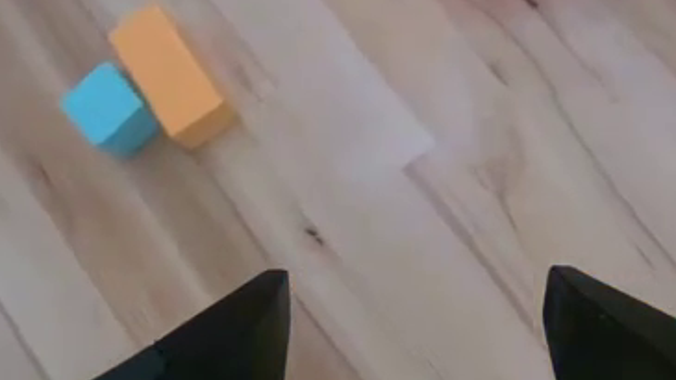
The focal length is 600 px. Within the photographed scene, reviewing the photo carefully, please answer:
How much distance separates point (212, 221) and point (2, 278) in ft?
0.36

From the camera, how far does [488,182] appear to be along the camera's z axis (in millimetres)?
282

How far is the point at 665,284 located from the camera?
0.874 ft

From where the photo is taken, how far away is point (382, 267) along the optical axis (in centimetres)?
28.3

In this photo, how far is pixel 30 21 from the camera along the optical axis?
0.32 meters

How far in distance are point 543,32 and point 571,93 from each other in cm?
3.3

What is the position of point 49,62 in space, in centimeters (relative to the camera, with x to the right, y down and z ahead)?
(-15.0, -6.6, 31.7)

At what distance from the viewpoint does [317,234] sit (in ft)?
0.95

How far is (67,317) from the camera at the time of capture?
11.78 inches

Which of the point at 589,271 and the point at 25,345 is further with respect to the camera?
the point at 25,345

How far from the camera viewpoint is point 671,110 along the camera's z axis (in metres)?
0.28

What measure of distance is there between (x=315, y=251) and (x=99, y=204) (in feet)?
0.37

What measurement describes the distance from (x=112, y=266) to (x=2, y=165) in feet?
0.26

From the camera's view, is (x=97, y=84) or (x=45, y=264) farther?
(x=45, y=264)

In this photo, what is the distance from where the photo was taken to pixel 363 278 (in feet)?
0.93

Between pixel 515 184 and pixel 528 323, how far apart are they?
6.5cm

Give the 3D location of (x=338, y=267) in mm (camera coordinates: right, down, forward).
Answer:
(0, 37, 286)

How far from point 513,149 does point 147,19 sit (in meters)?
0.18

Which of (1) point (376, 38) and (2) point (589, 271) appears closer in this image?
(2) point (589, 271)

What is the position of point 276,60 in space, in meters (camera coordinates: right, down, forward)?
(-0.030, -0.065, 0.302)

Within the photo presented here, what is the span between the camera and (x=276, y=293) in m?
0.09
